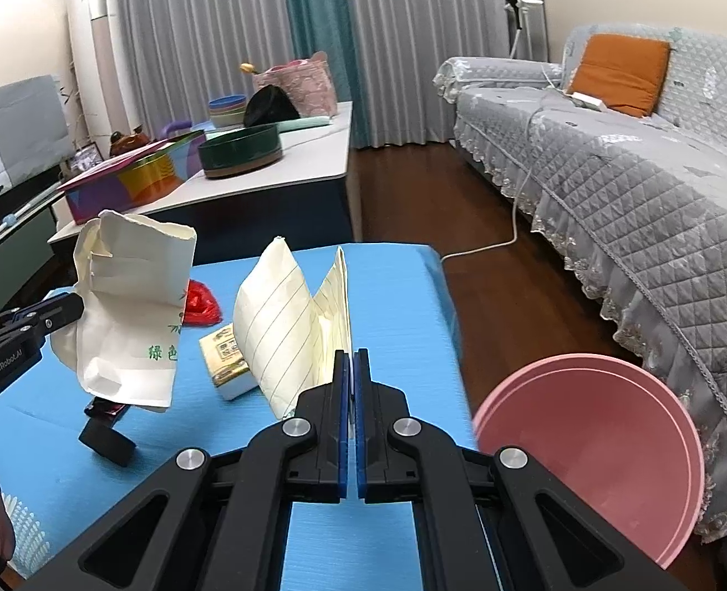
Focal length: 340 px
**Question:** At which pixel can you see a small yellow-white carton, and how far away, in centimetres?
**Answer:** (228, 358), 27.5 cm

**Question:** Give the pixel coordinates of a pink round bin.
**Answer:** (594, 441)

